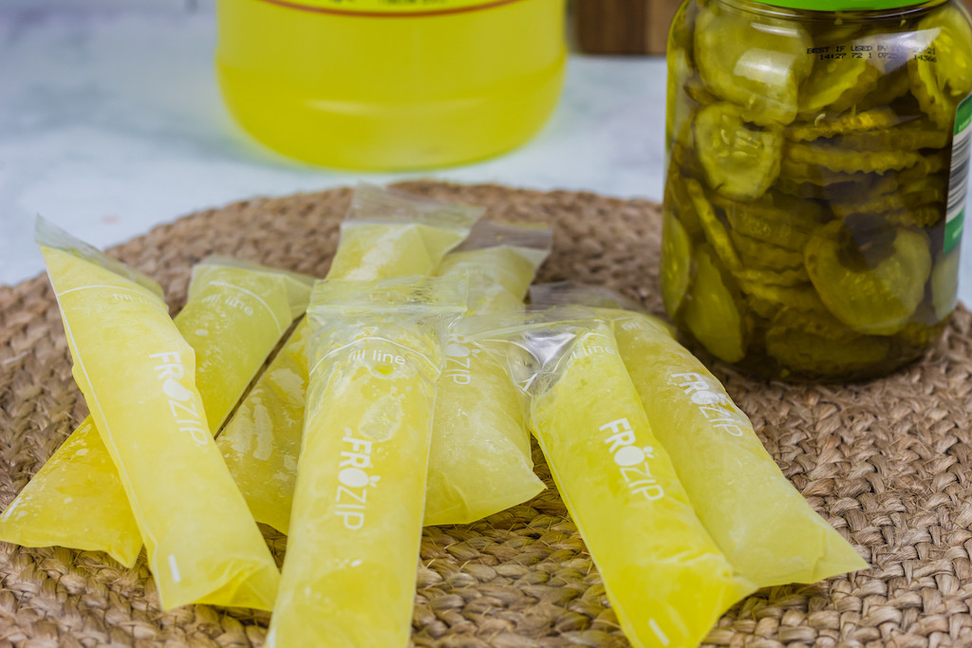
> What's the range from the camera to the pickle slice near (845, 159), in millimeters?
The camera is 501 mm from the pickle slice near (845, 159).
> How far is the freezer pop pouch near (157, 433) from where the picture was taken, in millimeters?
Around 461 mm.
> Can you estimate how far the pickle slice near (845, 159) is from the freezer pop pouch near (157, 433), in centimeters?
They're about 22.7 cm apart.
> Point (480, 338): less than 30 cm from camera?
No.
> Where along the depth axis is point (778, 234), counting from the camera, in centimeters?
Looks like 51.8 cm.
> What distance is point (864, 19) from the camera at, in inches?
It's about 19.5 in away.
